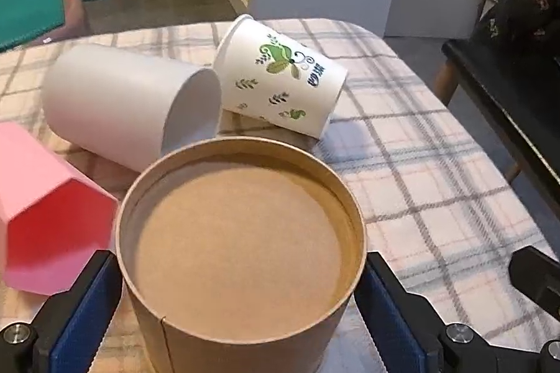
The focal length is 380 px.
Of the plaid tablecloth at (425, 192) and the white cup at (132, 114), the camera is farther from the plaid tablecloth.
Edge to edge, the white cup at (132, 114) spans 6.5 cm.
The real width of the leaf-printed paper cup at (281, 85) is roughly 5.8 cm.
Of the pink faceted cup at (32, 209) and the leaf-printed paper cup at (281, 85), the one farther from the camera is the leaf-printed paper cup.
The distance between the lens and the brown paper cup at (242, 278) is 10.3 cm.
